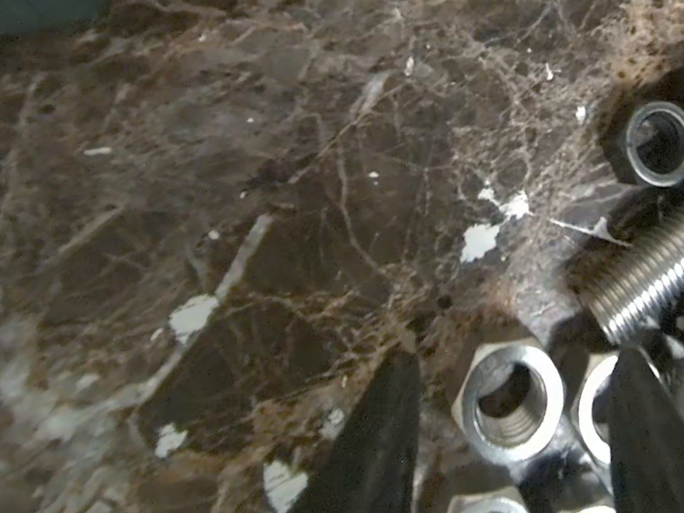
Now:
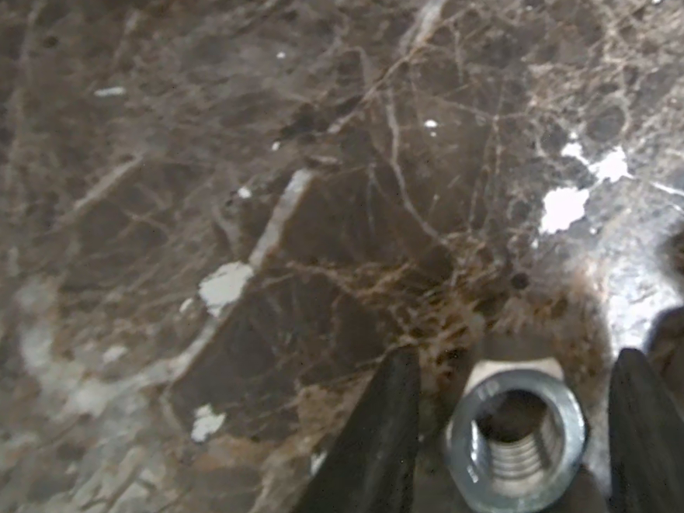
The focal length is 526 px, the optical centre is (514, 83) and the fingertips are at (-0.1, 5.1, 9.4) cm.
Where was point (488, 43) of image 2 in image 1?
[420, 110]
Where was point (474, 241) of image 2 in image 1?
[408, 270]
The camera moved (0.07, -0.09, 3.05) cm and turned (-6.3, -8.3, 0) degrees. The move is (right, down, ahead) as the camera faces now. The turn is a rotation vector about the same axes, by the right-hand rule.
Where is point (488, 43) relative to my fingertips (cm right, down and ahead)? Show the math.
Match in image 1: (420, 110)
Lens distortion: small, but non-square pixels can throw off triangulation
Depth ≈ 10.2 cm
Right of the camera = (x − centre x) × depth / focal length = (488 − 514) × 10.2 / 526 = -0.5 cm
Down from the camera = (y − centre y) × depth / focal length = (43 − 83) × 10.2 / 526 = -0.8 cm
From the fingertips = (right, down, depth) − fingertips = (-0.5, -0.8, 10.2) − (-0.1, 5.1, 9.4) = (-0.4, -5.9, 0.8) cm
Between the fingers? no
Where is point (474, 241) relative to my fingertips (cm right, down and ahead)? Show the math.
Match in image 1: (408, 270)
Lens distortion: small, but non-square pixels can throw off triangulation
Depth ≈ 10.1 cm
Right of the camera ≈ -0.8 cm
Down from the camera ≈ 2.8 cm
From the fingertips = (right, down, depth) − fingertips = (-0.8, 2.8, 10.1) − (-0.1, 5.1, 9.4) = (-0.7, -2.3, 0.7) cm
Between the fingers? no
